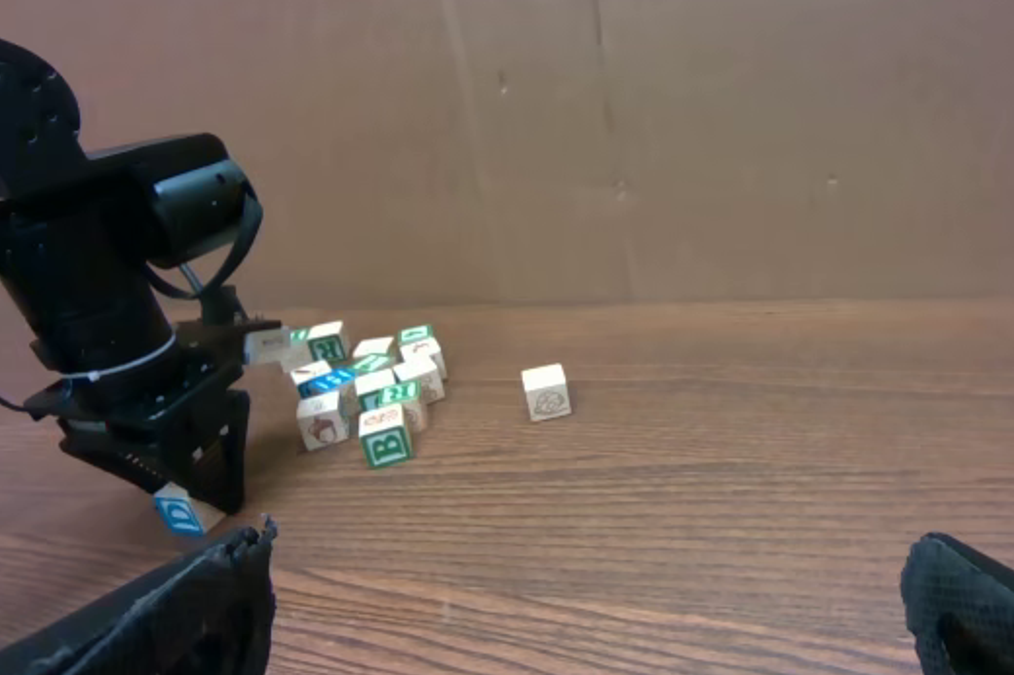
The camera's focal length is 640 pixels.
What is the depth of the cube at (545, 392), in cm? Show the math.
True span: about 3.8 cm
Endpoints: (540, 367), (551, 416)
Apparent span = sqrt((551 - 540)^2 + (416 - 367)^2) = 50 px
Depth = focal length * true span / apparent span = 640 * 3.8 / 50 = 48.6 cm
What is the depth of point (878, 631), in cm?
28.1
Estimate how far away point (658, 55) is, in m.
0.546
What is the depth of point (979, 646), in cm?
7.8
